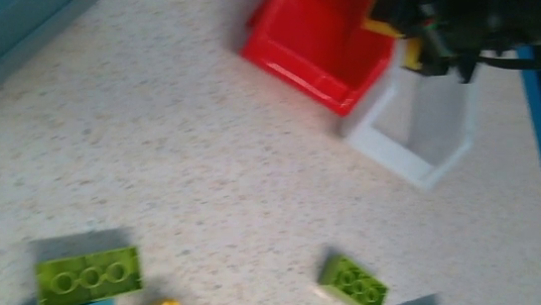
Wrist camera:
Q: Could you tell me how far apart the green brick at (70,282) and the blue edging strip at (530,79) really are in m? A rough figure will do.
A: 0.74
Q: Quick one: the blue edging strip or the green brick at (70,282), which is farther out from the camera?
A: blue edging strip
Q: Is the green brick at (70,282) small enough across to fit a 0.02 m opening?
A: No.
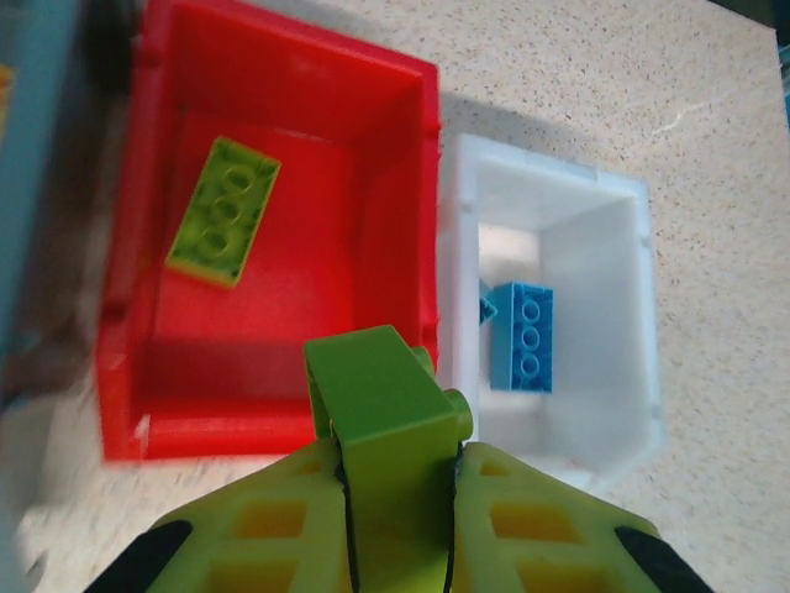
Q: Could you tell me how far apart the white bin at (527,216) and the blue lego at (522,342) really are in m? A rough figure will do.
A: 0.08
Q: Quick one: the white bin or the green brick at (212,243), which is farther out from the camera?
A: white bin
Q: Is the blue lego at (522,342) small enough across to fit a 0.016 m opening?
A: No.
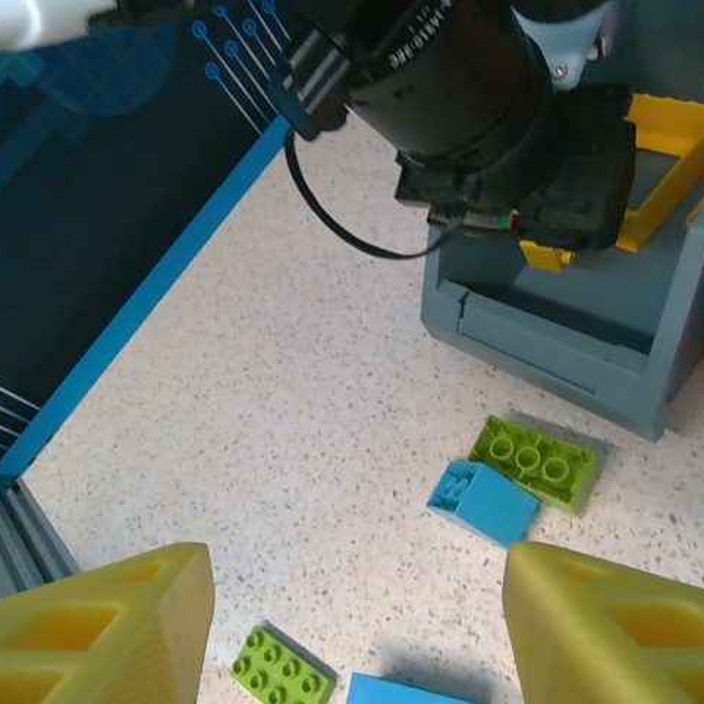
Q: Could you tell me how far apart the green square at (556,470) and the blue lego at (474,495) really are in m? A rough figure will do.
A: 0.05
Q: Is the green square at (556,470) small enough across to fit a 0.05 m opening?
A: Yes.
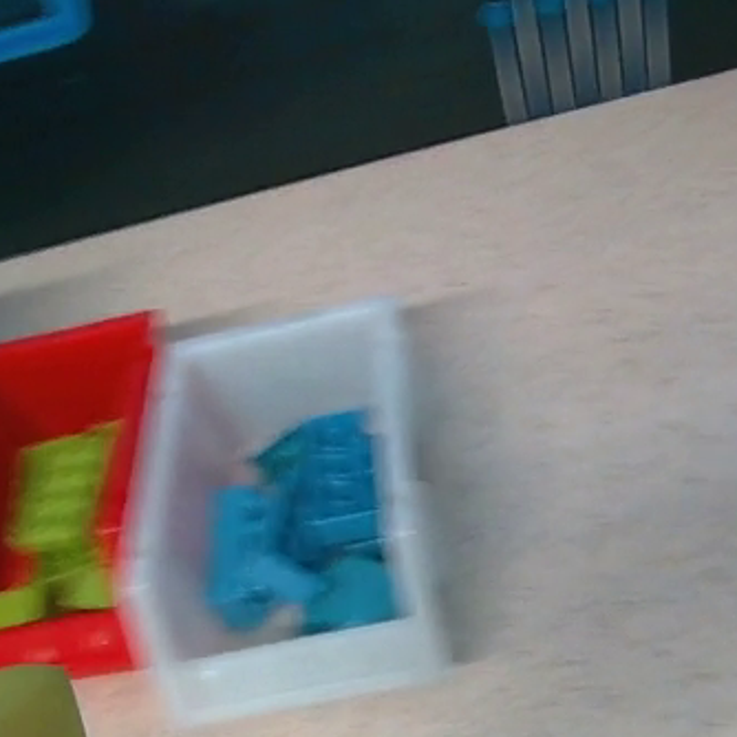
Q: Is the smooth-walled white bin small enough across to fit a 0.3 m opening?
A: Yes.
